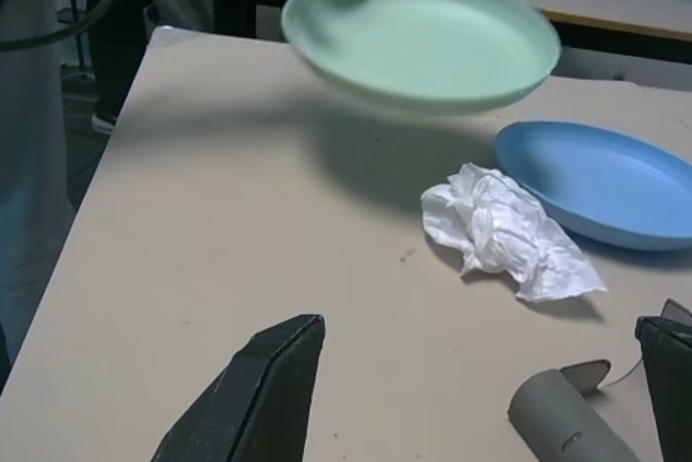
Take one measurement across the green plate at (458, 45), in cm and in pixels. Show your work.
Physical size ≈ 18.3 cm
Endpoints: (282, 24), (557, 58)
Apparent size = √((557 - 282)² + (58 - 24)²) = 277 px
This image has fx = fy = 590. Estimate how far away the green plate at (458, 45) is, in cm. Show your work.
Distance from the camera = focal length × physical size / apparent size = 590 × 18.3 / 277 = 39.0 cm
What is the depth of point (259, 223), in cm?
34.7
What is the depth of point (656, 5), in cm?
147.2
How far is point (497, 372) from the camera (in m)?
0.29
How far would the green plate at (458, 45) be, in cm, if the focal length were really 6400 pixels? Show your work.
Distance from the camera = focal length × physical size / apparent size = 6400 × 18.3 / 277 = 422.8 cm
